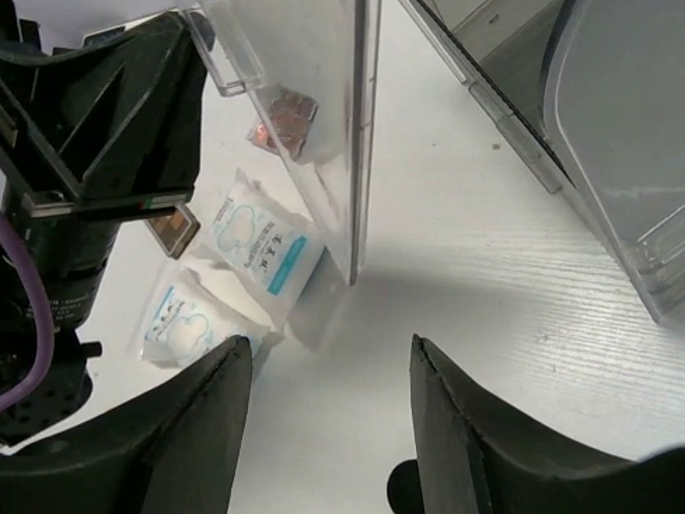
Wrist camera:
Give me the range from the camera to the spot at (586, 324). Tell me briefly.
The camera is 0.371 m from the spot at (586, 324).
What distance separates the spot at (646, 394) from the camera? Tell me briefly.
0.340 m.
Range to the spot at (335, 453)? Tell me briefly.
Roughly 0.456 m.
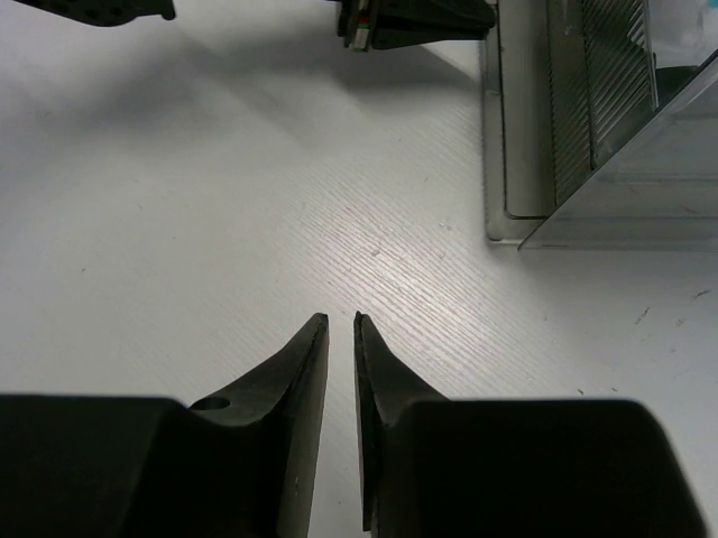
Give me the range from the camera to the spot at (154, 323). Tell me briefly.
The camera is 0.314 m from the spot at (154, 323).
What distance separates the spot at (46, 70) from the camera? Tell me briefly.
0.369 m.
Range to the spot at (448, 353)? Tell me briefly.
Roughly 0.300 m.
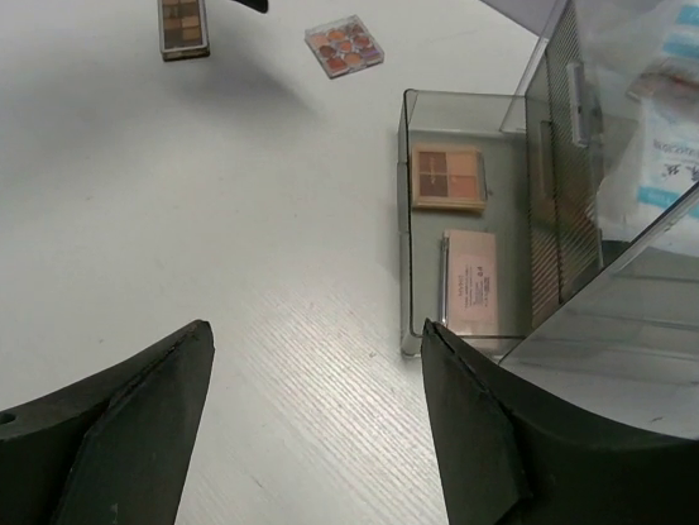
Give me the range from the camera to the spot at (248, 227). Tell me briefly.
The camera is 0.446 m from the spot at (248, 227).
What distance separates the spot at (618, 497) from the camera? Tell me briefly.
0.051 m.
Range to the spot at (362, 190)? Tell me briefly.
Roughly 0.471 m.
